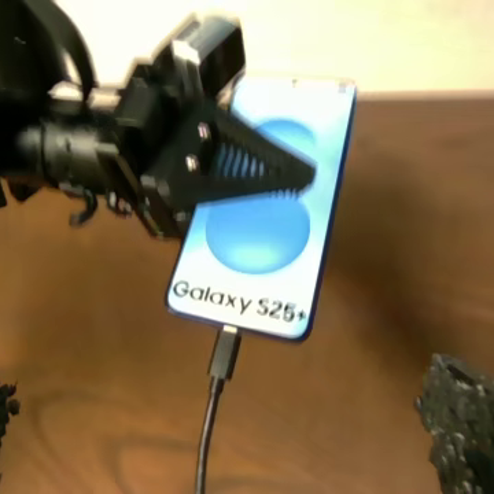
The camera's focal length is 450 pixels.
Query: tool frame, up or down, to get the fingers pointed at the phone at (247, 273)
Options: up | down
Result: down
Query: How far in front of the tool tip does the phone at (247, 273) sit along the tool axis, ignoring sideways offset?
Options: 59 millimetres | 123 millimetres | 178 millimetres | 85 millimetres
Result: 123 millimetres
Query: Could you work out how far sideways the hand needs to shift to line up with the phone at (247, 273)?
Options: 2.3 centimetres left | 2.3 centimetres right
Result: 2.3 centimetres right
